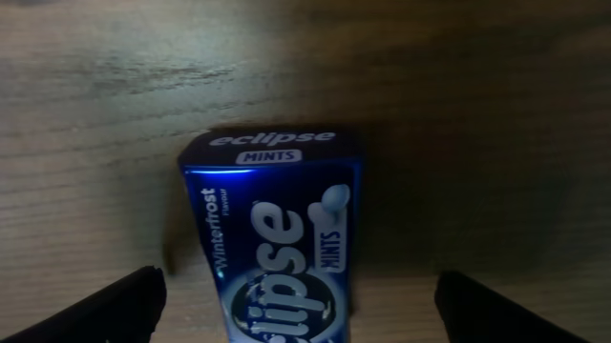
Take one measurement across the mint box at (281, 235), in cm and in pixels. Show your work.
Physical size ≈ 3.5 cm
Endpoints: (200, 235), (353, 235)
Size in pixels = 353 − 200 = 153 px
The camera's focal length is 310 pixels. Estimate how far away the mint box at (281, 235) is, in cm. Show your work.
Distance from the camera = focal length × physical size / size in pixels = 310 × 3.5 / 153 = 7.1 cm
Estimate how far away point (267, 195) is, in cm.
6.6
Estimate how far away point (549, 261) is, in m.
0.103
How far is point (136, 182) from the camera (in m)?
0.088
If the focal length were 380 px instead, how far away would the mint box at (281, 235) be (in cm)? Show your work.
Distance from the camera = focal length × physical size / size in pixels = 380 × 3.5 / 153 = 8.7 cm
